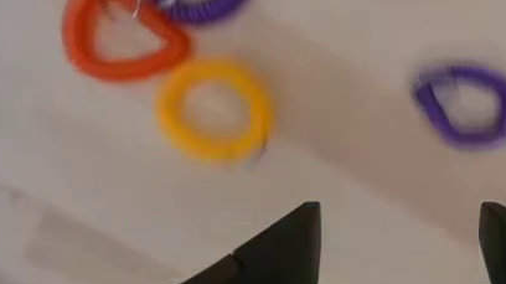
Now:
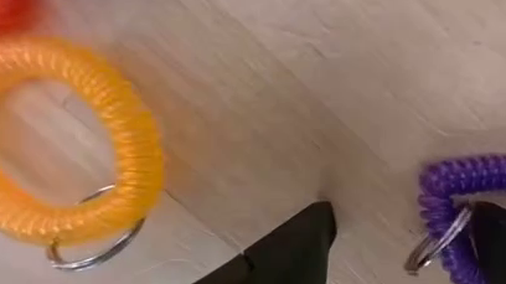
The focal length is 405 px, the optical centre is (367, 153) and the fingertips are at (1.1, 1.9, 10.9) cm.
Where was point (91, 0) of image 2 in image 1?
[218, 35]
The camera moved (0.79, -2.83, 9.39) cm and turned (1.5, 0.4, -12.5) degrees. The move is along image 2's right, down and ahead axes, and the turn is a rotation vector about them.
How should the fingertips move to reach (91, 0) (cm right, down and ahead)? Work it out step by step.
In image 1: (218, 35)
Lens distortion: small
Without the rotation = (218, 35) rotated by (-1.5, -0.4, 12.5) degrees = (244, 17)
Shift in x = 244 - 91 = 153 px
Pixels from centre = 244 - 367 = -123 px
Depth = (focal length × move right - pixels from centre × move ahead) / shift = (405 × 0.79 - (-123) × 9.39) / 153 = (319.95 - (-1154.97)) / 153 = 1474.92 / 153 = 9.6 cm
Right of the camera = (x - centre x) × depth / focal length = (91 - 367) × 9.6 / 405 = -6.5 cm
Down from the camera = (y - centre y) × depth / focal length = (0 - 153) × 9.6 / 405 = -3.6 cm
From the fingertips = (right, down, depth) - fingertips = (-6.5, -3.6, 9.6) - (1.1, 1.9, 10.9) = (-7.6, -5.5, -1.3) cm
Is that point where the fingertips would close? no
